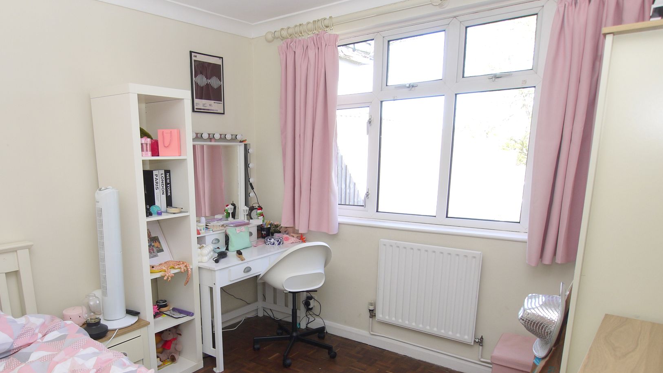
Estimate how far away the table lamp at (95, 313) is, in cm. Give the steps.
Edges: (88, 293), (99, 339)
True span: about 26.6 cm
Span in pixels = sqrt((99 - 88)^2 + (339 - 293)^2) = 47 px
Focal length: about 430 px
Distance from the camera = focal length * true span / span in pixels = 430 * 26.6 / 47 = 243.4 cm
